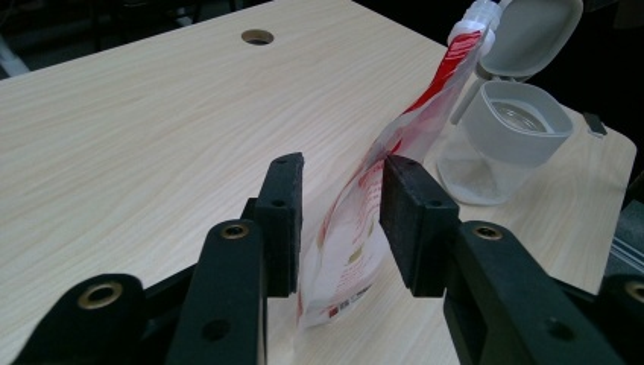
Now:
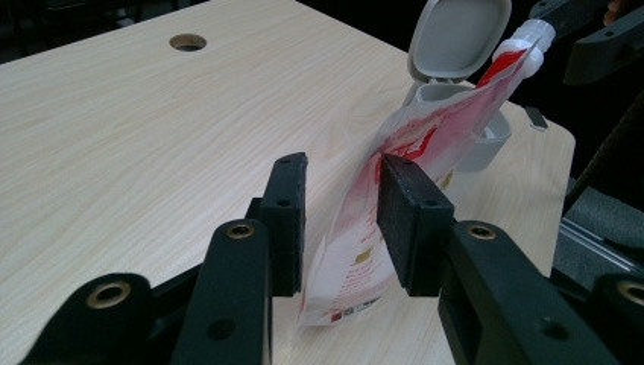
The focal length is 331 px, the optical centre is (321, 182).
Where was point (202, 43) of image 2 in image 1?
[270, 38]
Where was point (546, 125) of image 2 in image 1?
[604, 132]
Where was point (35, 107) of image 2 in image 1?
[133, 88]
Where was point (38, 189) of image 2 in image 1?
[138, 156]
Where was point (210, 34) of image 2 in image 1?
[277, 30]
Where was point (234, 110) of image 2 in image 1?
[300, 99]
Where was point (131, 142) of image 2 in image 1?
[211, 122]
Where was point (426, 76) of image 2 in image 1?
[489, 74]
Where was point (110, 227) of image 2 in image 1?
[196, 192]
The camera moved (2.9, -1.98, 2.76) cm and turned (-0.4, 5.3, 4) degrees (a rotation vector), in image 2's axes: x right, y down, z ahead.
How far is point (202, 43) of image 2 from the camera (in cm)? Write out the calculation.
In image 1: (270, 38)
Lens distortion: small
Without the rotation = (270, 38) rotated by (0.4, -5.3, -4) degrees = (228, 37)
Parallax in x = 228 − 202 = 26 px
Pixels from centre = 228 − 321 = -93 px
Depth = (focal length × move right − pixels from centre × move ahead) ÷ parallax = (331 × 2.9 − (-93) × 2.76) ÷ 26 = (959.9 − (-256.68)) ÷ 26 = 1216.58 ÷ 26 = 46.8 cm
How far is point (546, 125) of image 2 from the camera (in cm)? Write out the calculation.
In image 1: (604, 132)
Lens distortion: small
Without the rotation = (604, 132) rotated by (0.4, -5.3, -4) degrees = (551, 116)
Parallax in y = 116 − 125 = -9 px, too small to triangulate
Depth ≈ 47.3 cm
